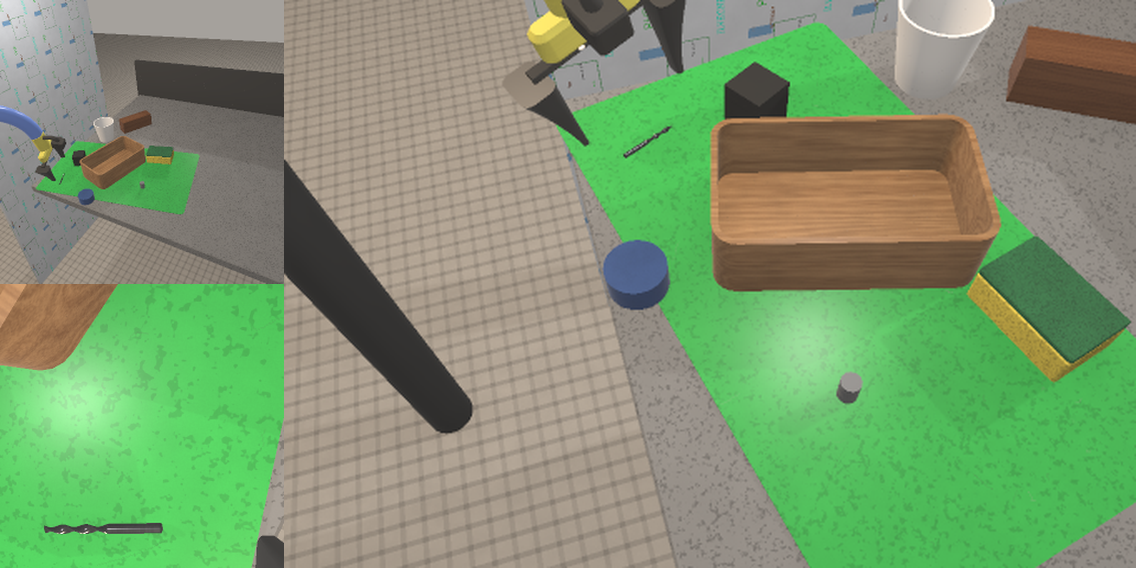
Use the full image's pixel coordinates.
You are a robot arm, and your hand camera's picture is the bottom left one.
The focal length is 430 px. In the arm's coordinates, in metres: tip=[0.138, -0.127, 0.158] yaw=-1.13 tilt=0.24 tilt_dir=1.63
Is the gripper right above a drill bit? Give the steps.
Drill bit: pixel (109, 528)
Spot straight below the gripper: (142, 505)
Gap right in the picture: about -0.015 m
Gap up in the picture: about -0.011 m
Picture right, in the arm's axes = (cos(yaw), sin(yaw)) = (cos(-1.13), sin(-1.13)) = (0.427, -0.904)
Picture up, in the arm's axes = (-sin(yaw), cos(yaw)) = (0.904, 0.427)
Move = gap right * picture right + gap up * picture up = -0.015 * (0.427, -0.904) + (-0.011) * (0.904, 0.427) = (-0.016, 0.009) m
New position = tip + move = (0.138, -0.127) + (-0.016, 0.009) = (0.122, -0.118) m
Length of the move = sqrt((-0.016)^2 + 0.009^2) = 0.018 m
Lined up (within 0.02 m)? 0.018 < 0.02, so yes
